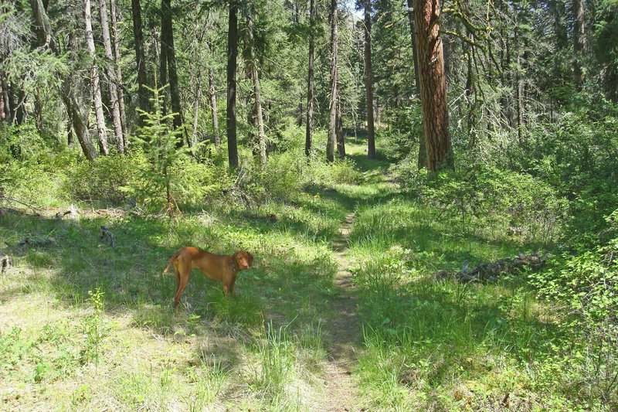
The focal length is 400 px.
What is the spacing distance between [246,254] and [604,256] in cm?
375

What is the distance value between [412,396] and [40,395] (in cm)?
291

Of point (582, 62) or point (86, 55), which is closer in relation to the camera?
point (86, 55)

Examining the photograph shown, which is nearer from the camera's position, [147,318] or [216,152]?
[147,318]

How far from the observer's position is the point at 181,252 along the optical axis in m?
4.66

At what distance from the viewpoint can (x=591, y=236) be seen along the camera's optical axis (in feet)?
14.5

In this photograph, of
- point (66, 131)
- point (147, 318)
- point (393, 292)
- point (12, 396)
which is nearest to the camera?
point (12, 396)

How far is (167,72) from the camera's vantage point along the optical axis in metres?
13.4

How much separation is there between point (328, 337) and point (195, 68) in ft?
58.6

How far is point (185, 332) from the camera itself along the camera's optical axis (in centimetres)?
417

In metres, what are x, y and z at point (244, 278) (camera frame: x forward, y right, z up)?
(6.11, -0.98, -1.11)

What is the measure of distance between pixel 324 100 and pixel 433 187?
1569 inches

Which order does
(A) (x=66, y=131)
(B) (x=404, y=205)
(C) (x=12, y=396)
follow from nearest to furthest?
(C) (x=12, y=396)
(B) (x=404, y=205)
(A) (x=66, y=131)

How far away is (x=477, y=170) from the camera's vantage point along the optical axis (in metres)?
9.05

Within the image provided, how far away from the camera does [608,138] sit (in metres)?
7.64

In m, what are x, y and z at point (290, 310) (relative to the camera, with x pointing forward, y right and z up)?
(5.17, -0.23, -1.34)

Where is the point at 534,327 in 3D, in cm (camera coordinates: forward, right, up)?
(400, 226, -121)

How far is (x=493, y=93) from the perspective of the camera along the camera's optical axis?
42.5ft

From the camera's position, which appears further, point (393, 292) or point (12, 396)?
point (393, 292)

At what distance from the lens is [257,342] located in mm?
4133

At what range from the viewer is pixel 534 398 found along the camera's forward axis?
2920 millimetres

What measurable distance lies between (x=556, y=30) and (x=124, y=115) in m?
27.7

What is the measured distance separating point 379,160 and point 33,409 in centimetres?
3101
